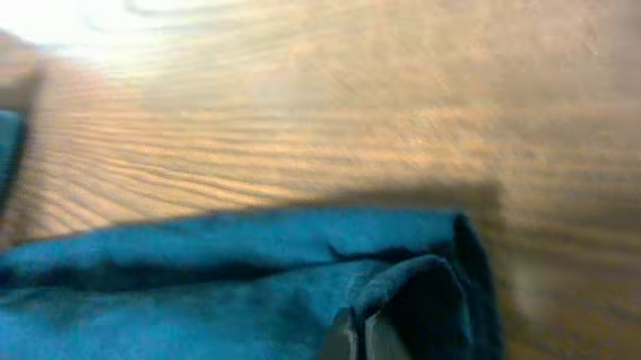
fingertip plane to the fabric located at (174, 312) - 6.2 centimetres
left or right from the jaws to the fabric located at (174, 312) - left
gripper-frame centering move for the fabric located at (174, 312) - left 8.6 centimetres; down 4.7 centimetres
